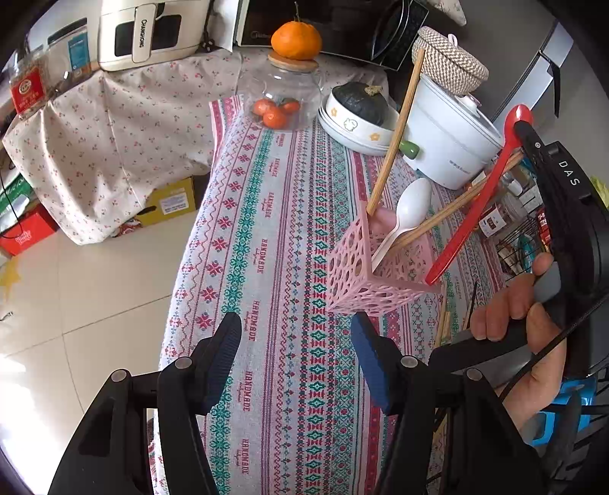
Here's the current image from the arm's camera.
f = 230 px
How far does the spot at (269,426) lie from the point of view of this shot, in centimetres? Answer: Roughly 18.0 centimetres.
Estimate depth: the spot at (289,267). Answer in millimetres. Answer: Roughly 261 millimetres.
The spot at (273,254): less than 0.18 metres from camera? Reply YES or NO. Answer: NO.
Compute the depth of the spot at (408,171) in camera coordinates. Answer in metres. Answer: Roughly 0.418 metres.
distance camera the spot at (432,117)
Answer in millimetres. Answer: Roughly 322 millimetres.
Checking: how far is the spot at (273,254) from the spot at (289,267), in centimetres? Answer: Roughly 2.3 centimetres.
